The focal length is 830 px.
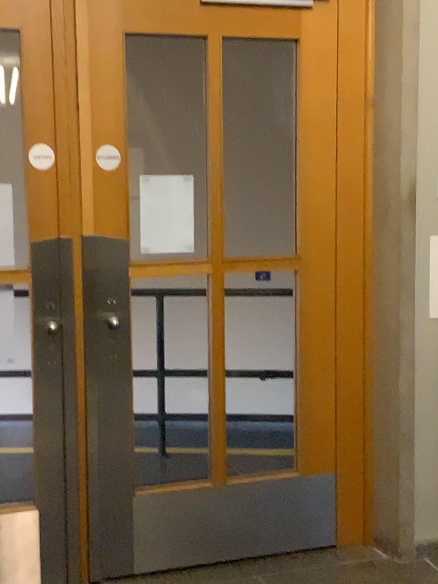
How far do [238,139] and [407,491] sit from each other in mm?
2407

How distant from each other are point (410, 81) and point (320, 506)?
1.75 metres

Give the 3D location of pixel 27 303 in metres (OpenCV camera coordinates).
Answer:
(-0.70, 0.04, 3.03)

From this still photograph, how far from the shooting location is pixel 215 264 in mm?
3213

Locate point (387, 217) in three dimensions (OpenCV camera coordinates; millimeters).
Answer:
(651, -289, 3213)

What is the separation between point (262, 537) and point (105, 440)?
78 cm

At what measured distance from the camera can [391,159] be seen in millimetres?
3173

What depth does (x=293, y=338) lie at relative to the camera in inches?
135

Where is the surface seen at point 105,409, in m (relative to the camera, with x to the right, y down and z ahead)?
(-0.43, 0.44, 3.16)

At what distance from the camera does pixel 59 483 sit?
3.14m

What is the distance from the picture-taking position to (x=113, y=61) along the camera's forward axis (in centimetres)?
300

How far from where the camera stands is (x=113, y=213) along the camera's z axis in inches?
121

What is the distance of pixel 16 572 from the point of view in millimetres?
3154

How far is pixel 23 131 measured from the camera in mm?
2943

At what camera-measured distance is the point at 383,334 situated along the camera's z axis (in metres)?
3.30

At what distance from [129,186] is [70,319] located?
540 mm
